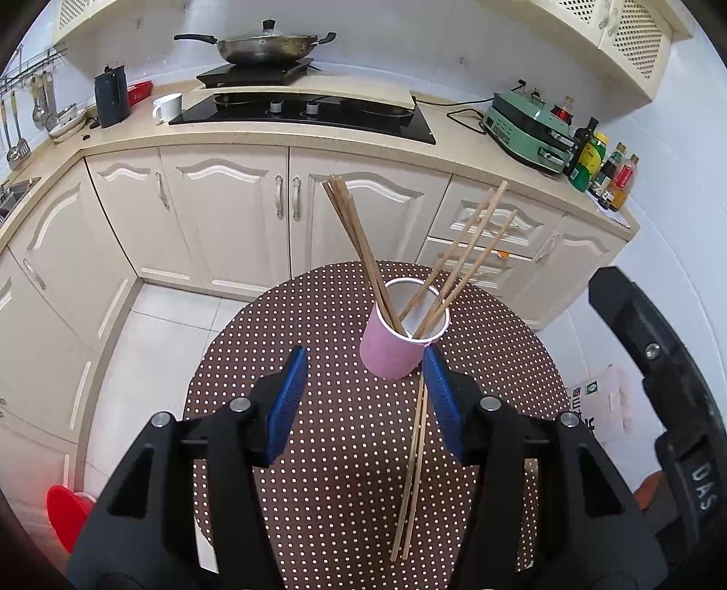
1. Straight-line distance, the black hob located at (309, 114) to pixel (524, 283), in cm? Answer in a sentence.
The black hob located at (309, 114) and pixel (524, 283) sit about 91.8 cm from each other.
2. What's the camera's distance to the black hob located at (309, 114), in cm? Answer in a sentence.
The z-distance from the camera to the black hob located at (309, 114) is 61.9 cm.
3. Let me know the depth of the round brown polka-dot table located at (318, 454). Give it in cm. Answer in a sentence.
From where the picture was taken, the round brown polka-dot table located at (318, 454) is about 26.4 cm away.
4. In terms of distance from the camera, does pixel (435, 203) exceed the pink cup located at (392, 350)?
Yep
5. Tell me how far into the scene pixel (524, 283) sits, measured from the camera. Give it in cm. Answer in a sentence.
From the viewpoint of this photo, pixel (524, 283) is 93.9 cm away.
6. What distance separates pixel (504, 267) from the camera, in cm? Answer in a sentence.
Seen from the camera, pixel (504, 267) lies at a depth of 87.6 cm.
